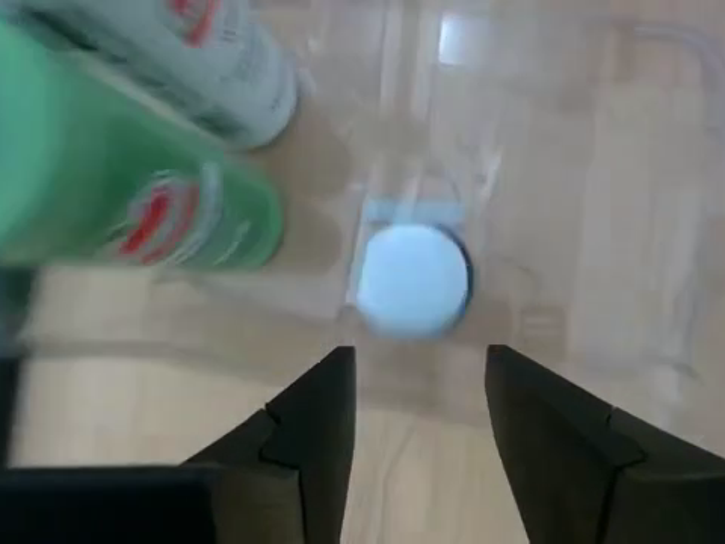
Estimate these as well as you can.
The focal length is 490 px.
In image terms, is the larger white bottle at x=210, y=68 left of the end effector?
yes
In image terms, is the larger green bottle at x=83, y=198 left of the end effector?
yes
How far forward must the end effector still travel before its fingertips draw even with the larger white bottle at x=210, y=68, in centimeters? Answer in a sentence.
The forward offset of the larger white bottle at x=210, y=68 from the gripper's fingertips along the approach axis is 6.2 centimeters.
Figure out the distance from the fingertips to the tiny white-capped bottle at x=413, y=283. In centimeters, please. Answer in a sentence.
Measured at the fingertips, my distance to the tiny white-capped bottle at x=413, y=283 is 1.8 centimeters.
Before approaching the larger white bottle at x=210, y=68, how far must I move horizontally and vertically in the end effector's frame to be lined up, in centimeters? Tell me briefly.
Move 5.9 centimeters left and 6.4 centimeters up.
